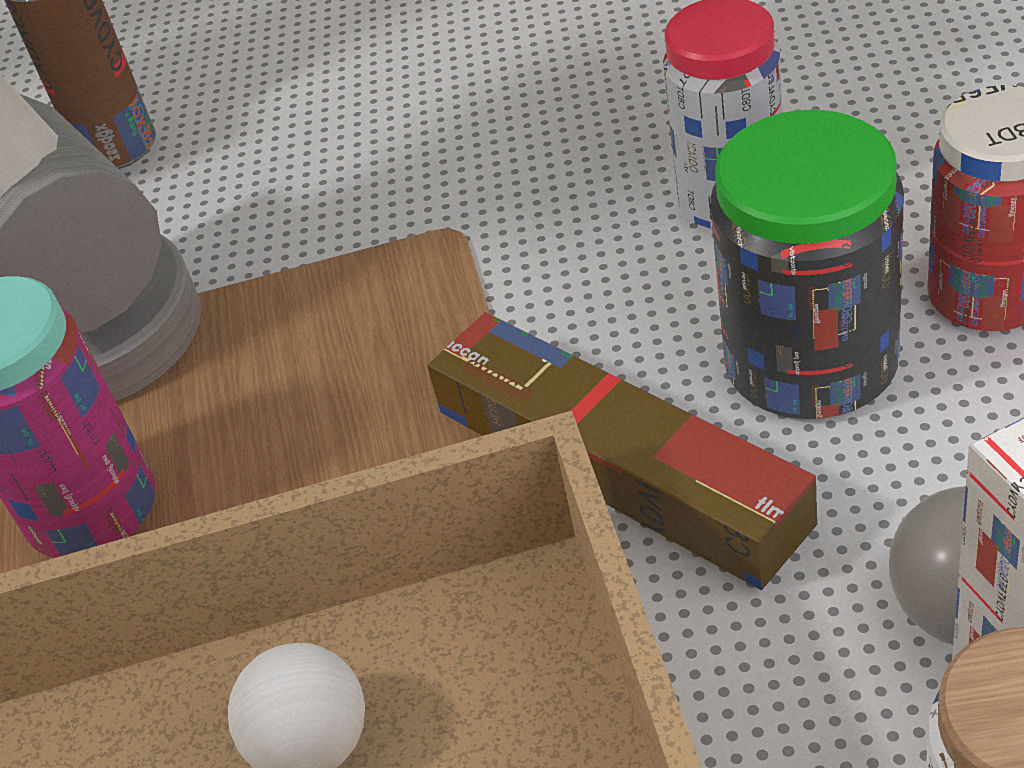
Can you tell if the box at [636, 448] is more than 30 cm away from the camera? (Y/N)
Y.
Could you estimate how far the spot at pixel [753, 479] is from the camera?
68.4 cm.
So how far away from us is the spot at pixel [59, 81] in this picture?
93.7 cm.
